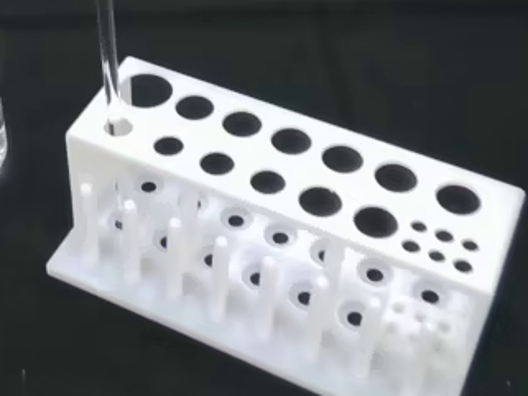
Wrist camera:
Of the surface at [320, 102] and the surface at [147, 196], the surface at [147, 196] is higher.
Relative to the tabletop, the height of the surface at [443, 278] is 85 millimeters.
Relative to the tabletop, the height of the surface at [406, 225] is 86 millimeters.
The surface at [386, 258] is 84 millimeters above the tabletop.
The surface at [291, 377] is 0 millimeters above the tabletop.
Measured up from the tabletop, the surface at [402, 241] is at 86 millimeters.
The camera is 478 millimeters above the tabletop.
